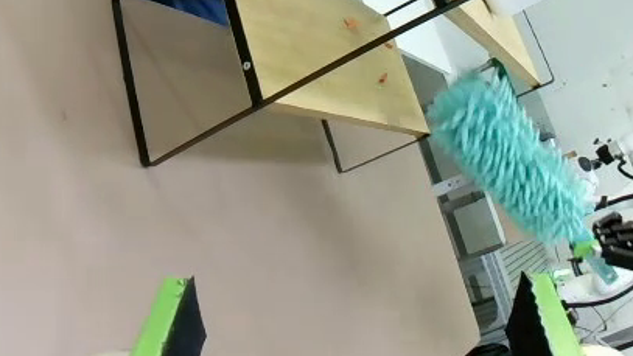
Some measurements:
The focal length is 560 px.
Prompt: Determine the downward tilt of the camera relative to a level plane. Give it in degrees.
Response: 30 degrees

